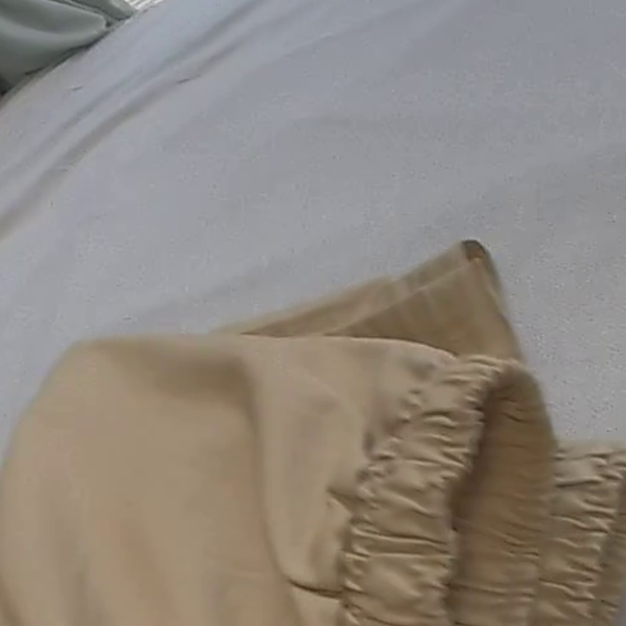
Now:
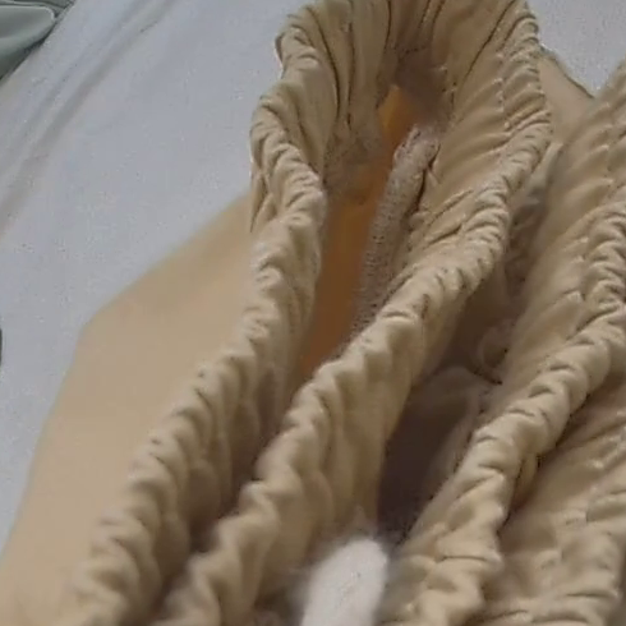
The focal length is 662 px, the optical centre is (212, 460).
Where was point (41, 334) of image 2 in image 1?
[22, 344]
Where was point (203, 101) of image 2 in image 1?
[212, 180]
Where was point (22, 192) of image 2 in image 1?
[33, 200]
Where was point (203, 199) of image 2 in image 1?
[188, 275]
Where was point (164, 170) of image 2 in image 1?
[162, 233]
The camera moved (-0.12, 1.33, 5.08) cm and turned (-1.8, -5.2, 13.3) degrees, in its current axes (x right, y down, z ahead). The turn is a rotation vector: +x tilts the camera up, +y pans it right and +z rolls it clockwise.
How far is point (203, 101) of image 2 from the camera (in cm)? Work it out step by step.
Match in image 1: (212, 180)
Lens distortion: too large to triangulate
Estimated depth: about 35.0 cm
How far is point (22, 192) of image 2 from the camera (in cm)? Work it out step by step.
Match in image 1: (33, 200)
Lens distortion: too large to triangulate
Estimated depth: about 57.8 cm
